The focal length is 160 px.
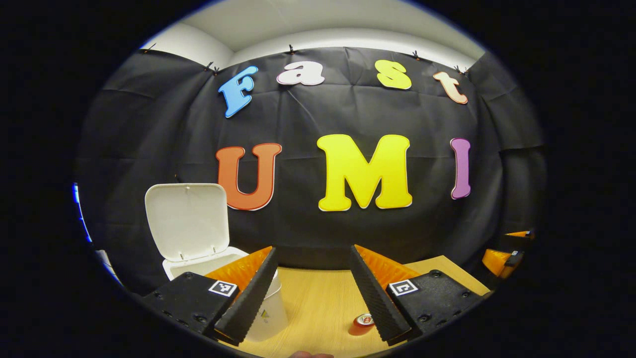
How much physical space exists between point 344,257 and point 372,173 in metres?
0.383

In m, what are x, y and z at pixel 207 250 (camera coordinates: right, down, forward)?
(-0.257, 0.179, 0.277)

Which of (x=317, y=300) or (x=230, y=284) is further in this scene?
(x=317, y=300)

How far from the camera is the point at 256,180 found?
1.938 feet

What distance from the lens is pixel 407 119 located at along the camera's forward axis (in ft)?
1.719

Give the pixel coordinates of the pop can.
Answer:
[364, 320]

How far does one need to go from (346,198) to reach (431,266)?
55.1cm

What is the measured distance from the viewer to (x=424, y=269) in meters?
0.472

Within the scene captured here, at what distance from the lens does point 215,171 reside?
619 millimetres

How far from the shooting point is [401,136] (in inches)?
20.71

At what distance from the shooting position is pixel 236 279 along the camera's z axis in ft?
0.254

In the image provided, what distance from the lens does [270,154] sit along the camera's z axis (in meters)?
0.583

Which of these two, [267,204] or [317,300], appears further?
[267,204]

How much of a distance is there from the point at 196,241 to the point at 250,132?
53.0 centimetres

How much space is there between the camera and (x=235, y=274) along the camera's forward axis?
0.084m

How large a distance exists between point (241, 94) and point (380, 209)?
0.879m

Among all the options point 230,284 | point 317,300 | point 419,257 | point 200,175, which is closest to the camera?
point 230,284

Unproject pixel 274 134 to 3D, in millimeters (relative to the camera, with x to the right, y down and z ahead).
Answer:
(-169, -223, 594)
